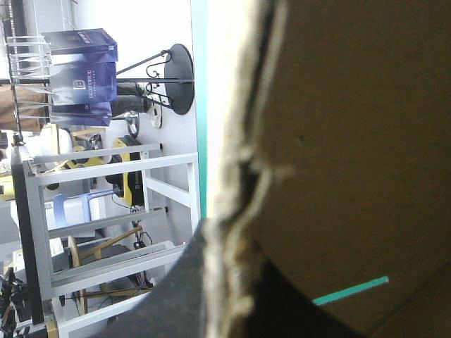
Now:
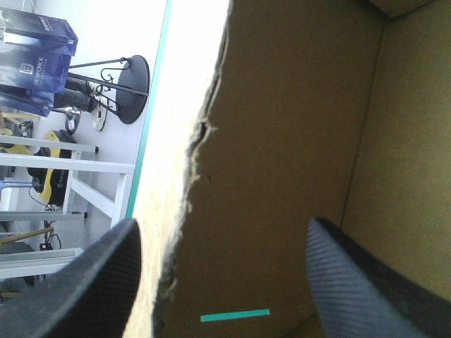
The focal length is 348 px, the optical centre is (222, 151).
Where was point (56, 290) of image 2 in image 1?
on the gripper
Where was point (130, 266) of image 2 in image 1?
on the gripper
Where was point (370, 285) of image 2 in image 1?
on the gripper
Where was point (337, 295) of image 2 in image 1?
on the gripper
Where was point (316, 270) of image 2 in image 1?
on the gripper
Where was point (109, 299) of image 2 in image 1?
on the gripper
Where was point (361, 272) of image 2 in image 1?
on the gripper
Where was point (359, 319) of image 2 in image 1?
on the gripper
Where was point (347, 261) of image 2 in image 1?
on the gripper
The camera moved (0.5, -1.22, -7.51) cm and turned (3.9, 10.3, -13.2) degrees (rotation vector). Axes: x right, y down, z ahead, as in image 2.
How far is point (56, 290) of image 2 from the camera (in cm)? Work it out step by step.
Same point in image 1: it moves with the camera, so can't triangulate
Depth: about 7.5 cm
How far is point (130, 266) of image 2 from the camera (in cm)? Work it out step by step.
Same point in image 1: it moves with the camera, so can't triangulate
Depth: about 10.8 cm
